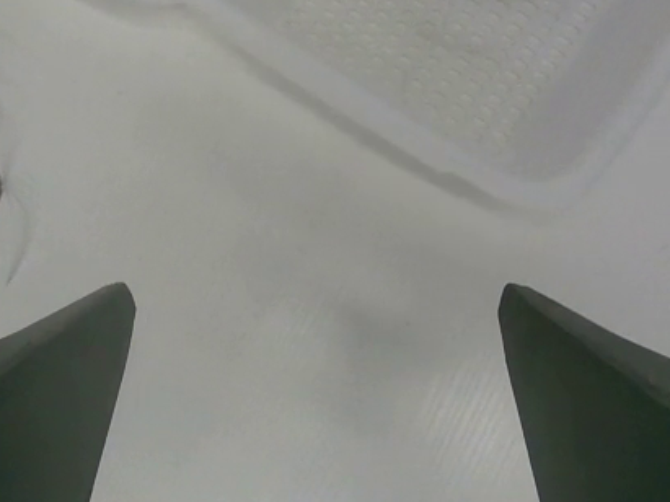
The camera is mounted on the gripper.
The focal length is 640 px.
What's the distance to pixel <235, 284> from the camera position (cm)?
42.6 cm

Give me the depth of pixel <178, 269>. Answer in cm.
43.0 cm

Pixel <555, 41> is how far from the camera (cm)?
42.7 cm

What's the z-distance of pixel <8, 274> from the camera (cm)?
43.9 cm

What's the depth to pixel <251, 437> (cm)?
41.2 cm

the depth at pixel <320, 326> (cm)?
41.8 cm

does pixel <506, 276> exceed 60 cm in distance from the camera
Nope

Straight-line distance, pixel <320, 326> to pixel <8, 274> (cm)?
22.2 cm

